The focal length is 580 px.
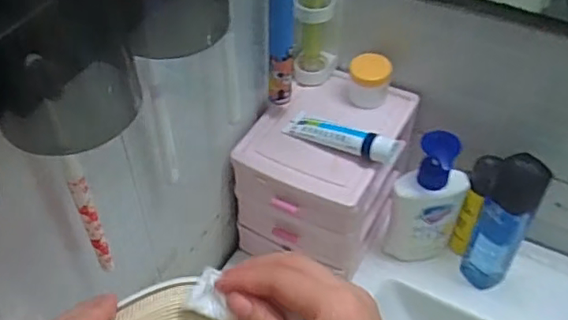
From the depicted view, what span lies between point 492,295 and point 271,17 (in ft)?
1.25

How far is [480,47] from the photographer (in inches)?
21.44

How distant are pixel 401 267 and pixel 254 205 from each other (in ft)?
0.62

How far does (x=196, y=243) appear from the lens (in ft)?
1.93

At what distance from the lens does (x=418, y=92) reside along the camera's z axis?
606mm

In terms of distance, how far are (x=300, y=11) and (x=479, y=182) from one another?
24.1cm

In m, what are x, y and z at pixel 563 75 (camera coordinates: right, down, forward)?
(0.240, -0.072, 0.519)

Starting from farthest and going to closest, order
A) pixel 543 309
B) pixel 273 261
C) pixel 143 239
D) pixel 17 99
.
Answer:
1. pixel 543 309
2. pixel 143 239
3. pixel 273 261
4. pixel 17 99

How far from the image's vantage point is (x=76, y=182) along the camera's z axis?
34.9cm

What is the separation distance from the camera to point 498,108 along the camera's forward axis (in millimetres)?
577

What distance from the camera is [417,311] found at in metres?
0.66

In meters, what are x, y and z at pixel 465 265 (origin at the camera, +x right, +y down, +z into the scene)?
(0.197, 0.116, 0.644)

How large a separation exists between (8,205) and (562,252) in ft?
1.87

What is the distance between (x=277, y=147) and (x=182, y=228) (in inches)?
4.75

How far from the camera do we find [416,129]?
2.078 ft

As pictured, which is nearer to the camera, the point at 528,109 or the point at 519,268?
the point at 528,109

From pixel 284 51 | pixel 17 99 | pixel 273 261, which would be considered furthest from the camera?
pixel 284 51

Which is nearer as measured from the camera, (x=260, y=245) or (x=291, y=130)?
(x=291, y=130)

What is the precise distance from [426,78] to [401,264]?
8.18 inches

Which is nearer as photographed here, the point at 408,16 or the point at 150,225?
the point at 150,225

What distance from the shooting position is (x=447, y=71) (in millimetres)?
576

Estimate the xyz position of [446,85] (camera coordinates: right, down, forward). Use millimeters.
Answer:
(159, -73, 587)

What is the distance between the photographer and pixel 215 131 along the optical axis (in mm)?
534
